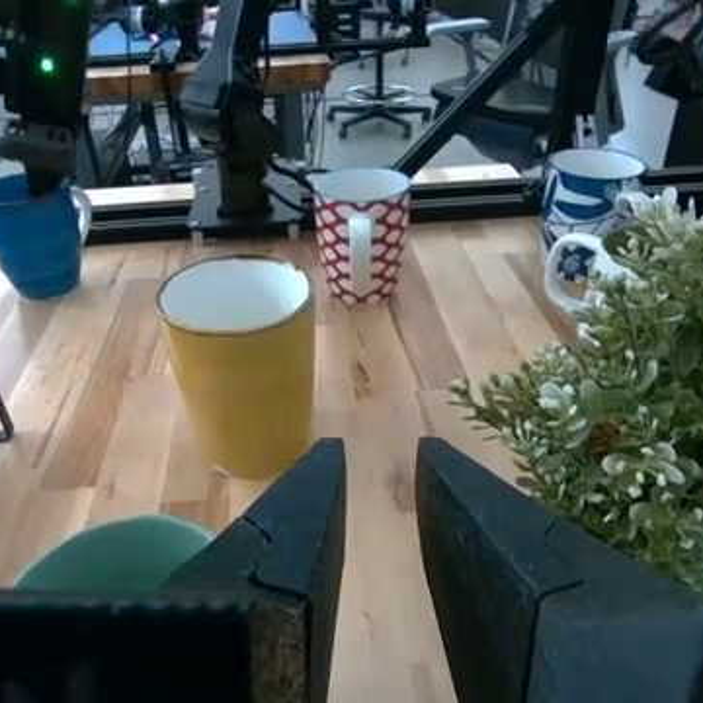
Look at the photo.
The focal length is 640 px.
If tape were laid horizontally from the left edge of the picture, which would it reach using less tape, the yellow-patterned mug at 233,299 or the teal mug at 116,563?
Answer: the teal mug
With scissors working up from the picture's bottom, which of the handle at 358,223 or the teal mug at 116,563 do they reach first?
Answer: the teal mug
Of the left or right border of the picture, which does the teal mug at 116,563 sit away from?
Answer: right
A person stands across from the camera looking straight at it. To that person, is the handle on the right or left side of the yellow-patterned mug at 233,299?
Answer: left
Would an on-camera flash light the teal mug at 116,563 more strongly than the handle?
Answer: yes
